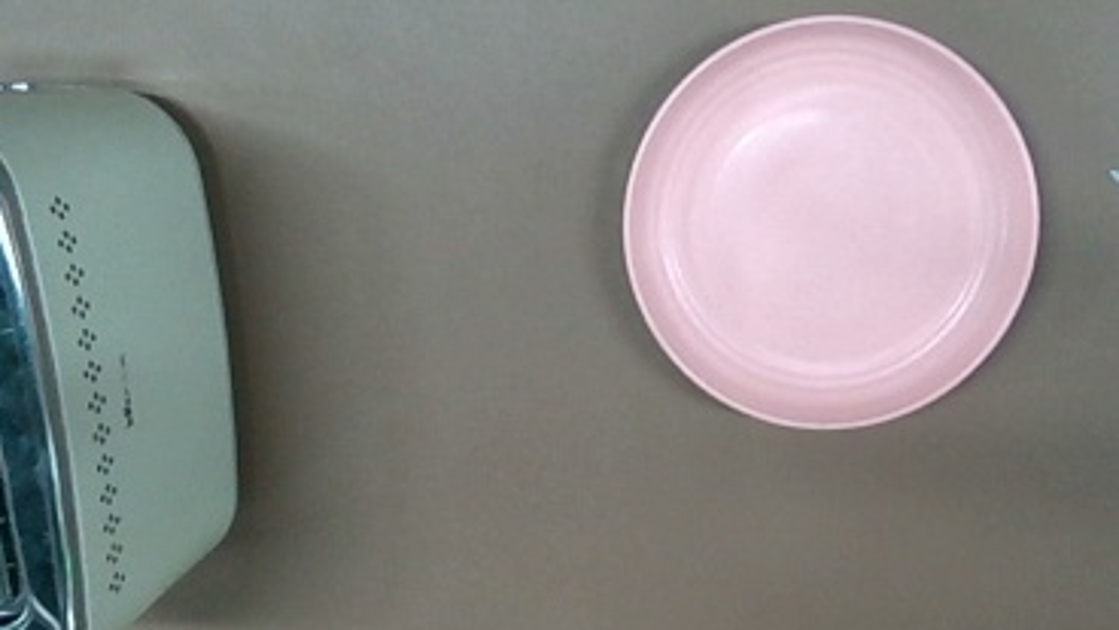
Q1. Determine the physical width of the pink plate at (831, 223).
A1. Roughly 20.3 cm

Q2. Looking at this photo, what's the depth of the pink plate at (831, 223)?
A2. Roughly 58.7 cm

